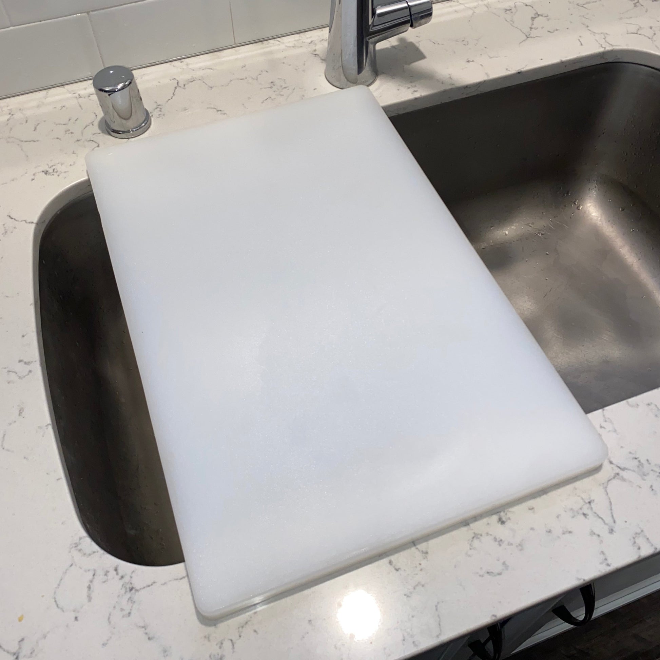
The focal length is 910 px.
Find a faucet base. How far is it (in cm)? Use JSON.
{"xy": [340, 74], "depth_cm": 102.2}
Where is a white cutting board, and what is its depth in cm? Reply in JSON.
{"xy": [321, 348], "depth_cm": 80.6}
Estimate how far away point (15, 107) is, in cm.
101.4
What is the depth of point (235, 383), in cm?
79.1
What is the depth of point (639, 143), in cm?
113.4
